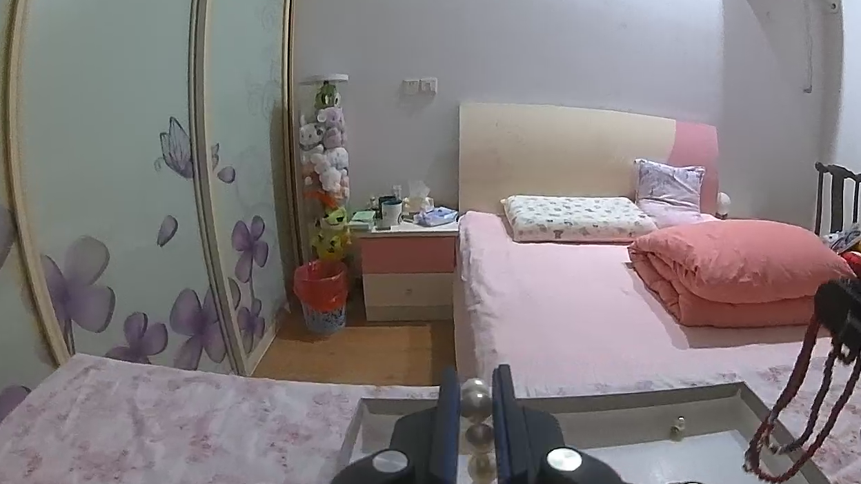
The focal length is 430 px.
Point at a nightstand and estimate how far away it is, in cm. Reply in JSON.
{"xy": [410, 260], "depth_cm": 190.1}
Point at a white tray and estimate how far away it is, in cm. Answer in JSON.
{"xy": [713, 440], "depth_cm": 29.4}
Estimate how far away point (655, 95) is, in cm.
204.0
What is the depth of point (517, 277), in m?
1.431
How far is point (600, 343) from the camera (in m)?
1.053
